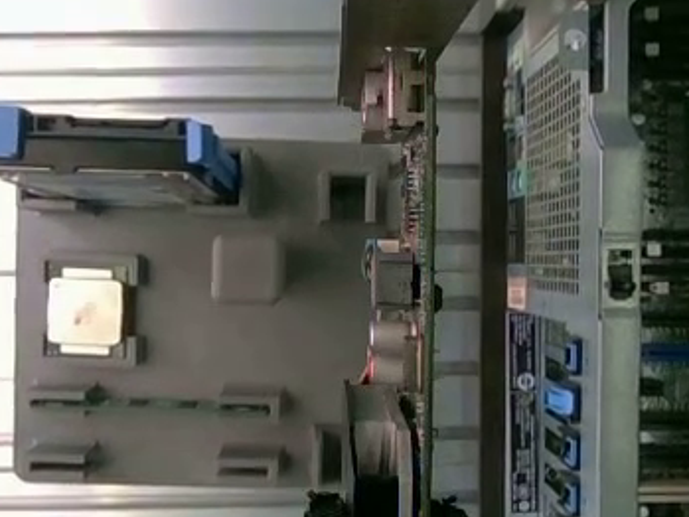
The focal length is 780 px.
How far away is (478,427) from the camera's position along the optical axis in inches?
18.63

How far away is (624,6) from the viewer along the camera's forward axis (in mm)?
323

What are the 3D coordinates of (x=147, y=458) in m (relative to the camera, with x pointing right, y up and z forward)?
(-0.119, -0.121, 0.462)

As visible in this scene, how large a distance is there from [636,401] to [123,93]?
1.109 feet

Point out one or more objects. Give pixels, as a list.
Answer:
- gpu (397,281)

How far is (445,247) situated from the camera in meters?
0.477

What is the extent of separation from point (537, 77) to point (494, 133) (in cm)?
6.3

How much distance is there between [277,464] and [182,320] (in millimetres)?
103

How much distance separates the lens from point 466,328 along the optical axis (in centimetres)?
47.5

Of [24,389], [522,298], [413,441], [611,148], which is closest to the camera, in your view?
[413,441]

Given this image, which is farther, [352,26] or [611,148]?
[611,148]

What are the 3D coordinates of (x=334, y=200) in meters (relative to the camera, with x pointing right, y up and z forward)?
(-0.005, 0.032, 0.438)

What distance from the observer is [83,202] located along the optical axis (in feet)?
1.430

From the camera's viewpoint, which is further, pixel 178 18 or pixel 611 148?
pixel 178 18

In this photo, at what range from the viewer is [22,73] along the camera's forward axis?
473mm

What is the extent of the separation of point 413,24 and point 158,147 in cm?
19.8

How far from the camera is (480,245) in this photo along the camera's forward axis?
1.515 ft

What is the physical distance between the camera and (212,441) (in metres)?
0.462
